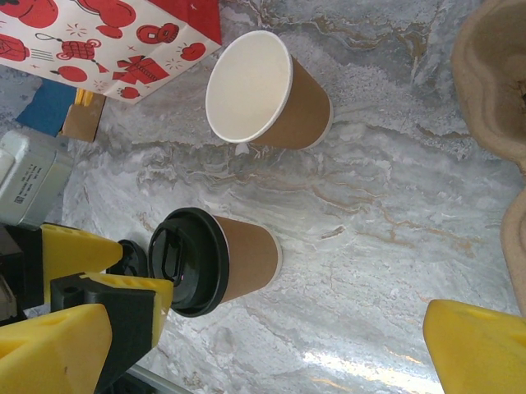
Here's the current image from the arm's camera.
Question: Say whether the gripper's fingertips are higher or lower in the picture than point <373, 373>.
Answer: Higher

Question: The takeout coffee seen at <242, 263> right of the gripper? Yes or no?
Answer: No

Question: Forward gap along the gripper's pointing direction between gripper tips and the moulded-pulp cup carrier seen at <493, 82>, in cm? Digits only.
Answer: 12.4

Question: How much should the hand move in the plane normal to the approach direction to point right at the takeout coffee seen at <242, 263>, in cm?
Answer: 1.8 left / 8.6 down

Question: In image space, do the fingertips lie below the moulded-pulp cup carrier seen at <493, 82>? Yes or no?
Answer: Yes

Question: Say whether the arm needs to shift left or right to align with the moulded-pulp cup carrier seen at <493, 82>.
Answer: right

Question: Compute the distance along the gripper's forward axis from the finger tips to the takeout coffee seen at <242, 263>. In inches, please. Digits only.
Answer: 5.6

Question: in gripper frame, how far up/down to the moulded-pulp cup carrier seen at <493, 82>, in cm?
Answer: 5.4 up

